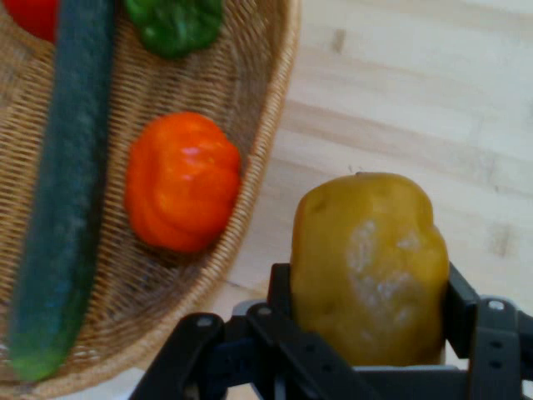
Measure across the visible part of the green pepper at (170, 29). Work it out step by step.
True size ≈ 5.7 cm
Endpoints: (138, 29), (219, 29)
Size in the image = 219 - 138 = 81 px
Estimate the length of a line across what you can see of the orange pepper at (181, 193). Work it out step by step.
True size ≈ 8.2 cm
Endpoints: (174, 251), (191, 112)
Size in the image = sqrt((191 - 174)^2 + (251 - 112)^2) = 140 px
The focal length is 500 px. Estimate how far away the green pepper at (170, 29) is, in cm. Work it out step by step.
Depth = focal length * true size / size in the image = 500 * 5.7 / 81 = 35.2 cm
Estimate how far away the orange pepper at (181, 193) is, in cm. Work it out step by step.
Depth = focal length * true size / size in the image = 500 * 8.2 / 140 = 29.3 cm
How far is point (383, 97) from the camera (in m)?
0.37
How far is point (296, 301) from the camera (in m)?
0.16
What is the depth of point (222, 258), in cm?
25.9
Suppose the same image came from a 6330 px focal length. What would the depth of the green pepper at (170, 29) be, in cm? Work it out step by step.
Depth = focal length * true size / size in the image = 6330 * 5.7 / 81 = 445.4 cm
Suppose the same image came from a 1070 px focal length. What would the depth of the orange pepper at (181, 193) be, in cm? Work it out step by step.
Depth = focal length * true size / size in the image = 1070 * 8.2 / 140 = 62.7 cm
